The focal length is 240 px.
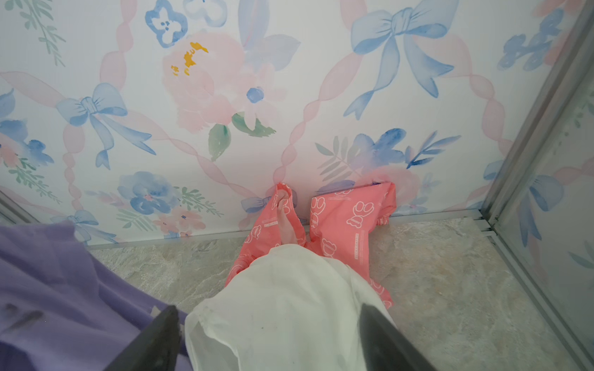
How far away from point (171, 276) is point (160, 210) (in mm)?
162

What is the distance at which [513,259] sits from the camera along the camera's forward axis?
522 millimetres

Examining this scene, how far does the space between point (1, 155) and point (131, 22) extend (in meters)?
0.471

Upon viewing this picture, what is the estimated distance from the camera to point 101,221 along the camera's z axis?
0.615m

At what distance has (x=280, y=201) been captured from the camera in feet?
1.749

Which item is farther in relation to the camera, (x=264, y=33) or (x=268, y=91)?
(x=268, y=91)

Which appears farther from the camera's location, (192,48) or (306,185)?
(306,185)

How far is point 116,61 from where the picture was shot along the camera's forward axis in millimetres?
371

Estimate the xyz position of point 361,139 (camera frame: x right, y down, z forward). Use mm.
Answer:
(125, -86, 489)

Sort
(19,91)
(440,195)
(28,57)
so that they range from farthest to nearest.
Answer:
(440,195) → (19,91) → (28,57)

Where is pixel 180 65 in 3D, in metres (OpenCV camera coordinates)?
(-0.199, -0.192, 0.383)

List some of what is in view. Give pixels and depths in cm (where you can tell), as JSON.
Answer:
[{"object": "off-white cloth", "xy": [279, 319]}, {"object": "coral-pink cloth", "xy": [341, 221], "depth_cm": 48.9}]

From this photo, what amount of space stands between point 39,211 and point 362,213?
2.775 ft

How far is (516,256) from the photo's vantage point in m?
0.552

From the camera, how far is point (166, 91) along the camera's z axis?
40.8cm

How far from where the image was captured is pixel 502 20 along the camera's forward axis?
37.1cm

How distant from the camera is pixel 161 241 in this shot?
0.636 m

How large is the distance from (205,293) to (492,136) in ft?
2.157
